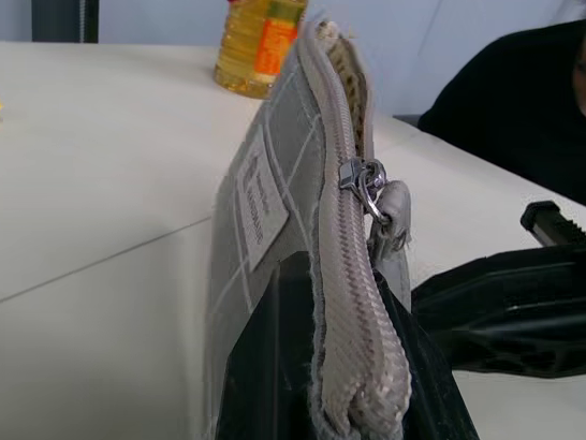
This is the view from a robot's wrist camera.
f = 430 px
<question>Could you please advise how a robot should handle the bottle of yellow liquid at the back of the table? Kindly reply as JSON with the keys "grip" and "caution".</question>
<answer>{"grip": "Hold it firmly around the body and keep it upright", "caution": "Avoid squeezing hard or tipping it, as the liquid could shift or spill"}</answer>
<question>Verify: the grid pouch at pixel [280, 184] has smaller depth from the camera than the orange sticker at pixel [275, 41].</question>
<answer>yes</answer>
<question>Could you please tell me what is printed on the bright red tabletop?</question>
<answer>The tabletop is actually white, with no visible print.</answer>
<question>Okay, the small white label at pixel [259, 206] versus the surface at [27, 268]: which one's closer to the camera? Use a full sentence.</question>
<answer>Of the small white label at pixel [259, 206] and the surface at [27, 268], the lower depth value goes to the small white label at pixel [259, 206].</answer>
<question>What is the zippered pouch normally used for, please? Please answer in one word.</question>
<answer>Storage</answer>
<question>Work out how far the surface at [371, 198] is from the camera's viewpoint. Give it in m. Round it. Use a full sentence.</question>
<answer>Measured from the camera, the surface at [371, 198] is 0.08 meters away.</answer>
